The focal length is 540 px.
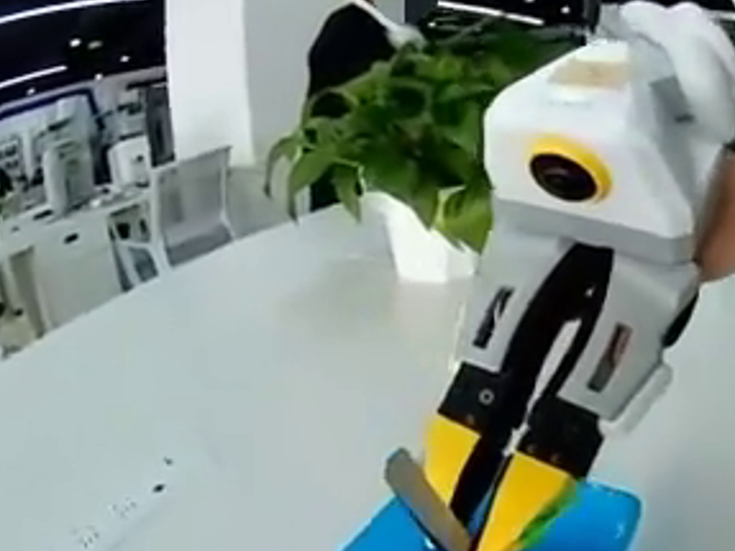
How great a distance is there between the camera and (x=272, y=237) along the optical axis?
1.14 metres

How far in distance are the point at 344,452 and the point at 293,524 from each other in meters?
0.08

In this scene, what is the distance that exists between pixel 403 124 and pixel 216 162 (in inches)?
83.25

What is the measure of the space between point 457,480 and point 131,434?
413 millimetres

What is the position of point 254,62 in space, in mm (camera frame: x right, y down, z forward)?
(-728, -1229, 2979)

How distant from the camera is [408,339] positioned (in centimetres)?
56.8

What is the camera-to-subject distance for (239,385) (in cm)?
53.5

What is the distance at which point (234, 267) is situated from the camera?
0.96m

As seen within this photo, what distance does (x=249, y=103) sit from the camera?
302.5 cm

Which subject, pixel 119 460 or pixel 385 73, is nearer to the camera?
pixel 119 460

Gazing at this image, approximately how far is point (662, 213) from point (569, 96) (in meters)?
0.05

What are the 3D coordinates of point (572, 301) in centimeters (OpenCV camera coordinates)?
(8.1, 0.9, 20.3)

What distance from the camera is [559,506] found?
15.8 cm

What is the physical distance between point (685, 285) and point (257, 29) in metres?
3.24

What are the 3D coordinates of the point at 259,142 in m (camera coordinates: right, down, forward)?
(-0.668, -0.781, 3.118)

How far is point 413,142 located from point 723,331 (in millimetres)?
396

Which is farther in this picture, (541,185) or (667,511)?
(667,511)

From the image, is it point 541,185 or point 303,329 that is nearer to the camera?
point 541,185

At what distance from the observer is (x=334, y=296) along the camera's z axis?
73.2 centimetres

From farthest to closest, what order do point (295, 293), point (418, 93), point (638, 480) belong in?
point (295, 293) > point (418, 93) > point (638, 480)

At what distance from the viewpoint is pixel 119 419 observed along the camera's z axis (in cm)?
51.4

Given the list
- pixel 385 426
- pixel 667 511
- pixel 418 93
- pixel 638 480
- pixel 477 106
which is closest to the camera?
pixel 667 511

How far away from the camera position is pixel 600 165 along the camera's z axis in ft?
0.47
